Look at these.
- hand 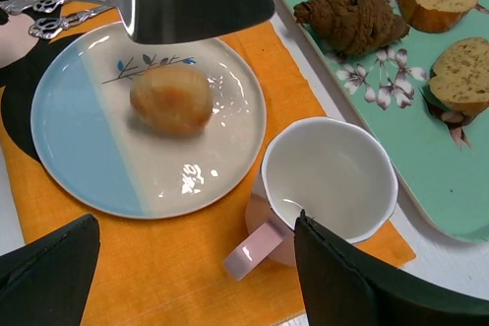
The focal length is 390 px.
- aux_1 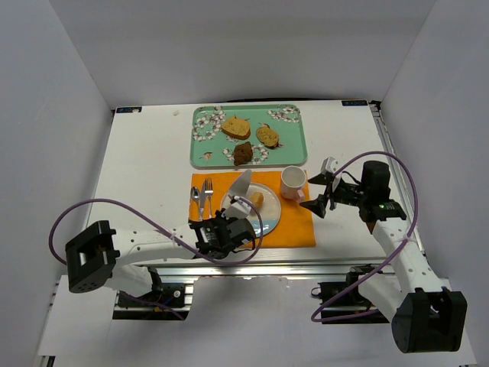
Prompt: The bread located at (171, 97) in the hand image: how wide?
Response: Probably around 2.8 in.

